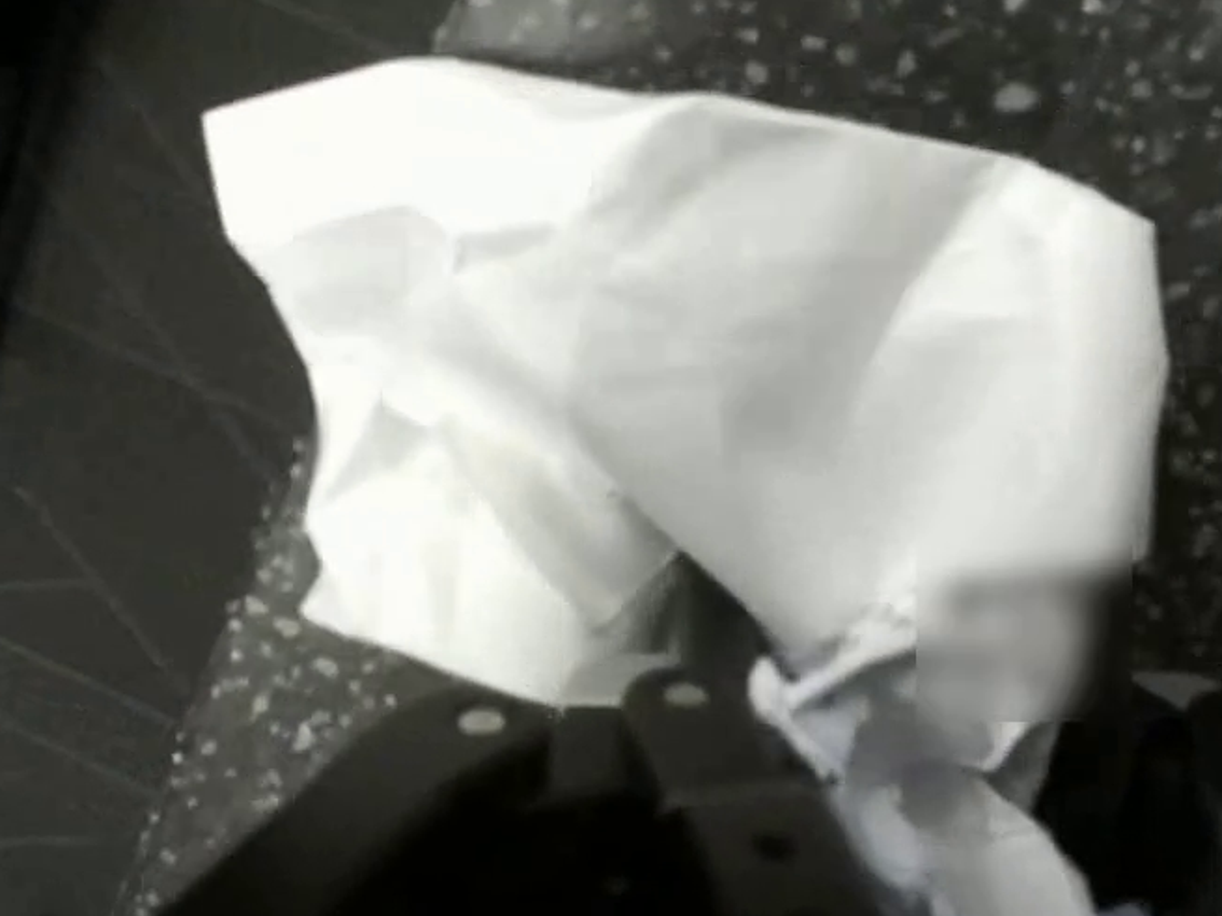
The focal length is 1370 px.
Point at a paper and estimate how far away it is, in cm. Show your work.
Location: (739, 334)
Opposite edges: (317, 410), (1153, 261)
Span in the image = √((1153 - 317)² + (410 - 261)²) = 849 px
Actual span ≈ 8.9 cm
Depth = focal length · actual span / span in the image = 1370 · 8.9 / 849 = 14.4 cm
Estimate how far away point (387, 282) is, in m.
0.147
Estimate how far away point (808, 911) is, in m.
0.087
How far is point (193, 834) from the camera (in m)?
0.196
